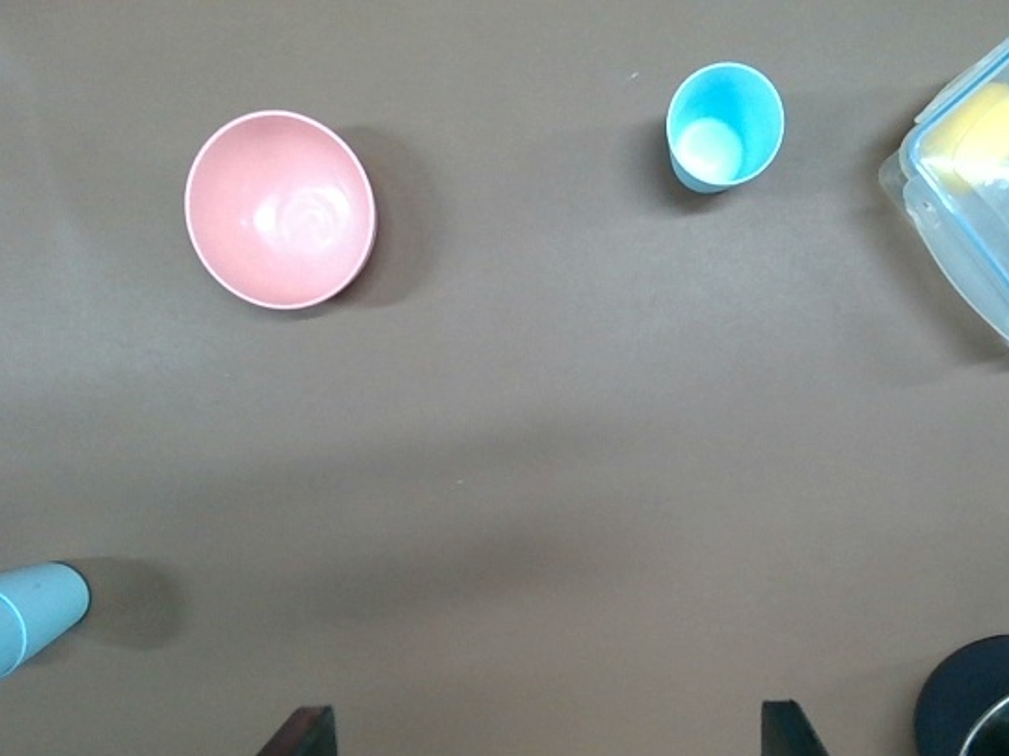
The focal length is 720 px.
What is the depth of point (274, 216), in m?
0.543
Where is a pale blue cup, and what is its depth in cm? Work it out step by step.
Position in the image: (726, 120)
Edges: (725, 62), (725, 189)
Size in pixels = 189 - 62 = 127 px
Physical size ≈ 8.7 cm
Distance from the camera = focal length · physical size / size in pixels = 720 · 8.7 / 127 = 49.3 cm
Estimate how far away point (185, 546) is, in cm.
59.8
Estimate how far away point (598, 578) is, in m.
0.597
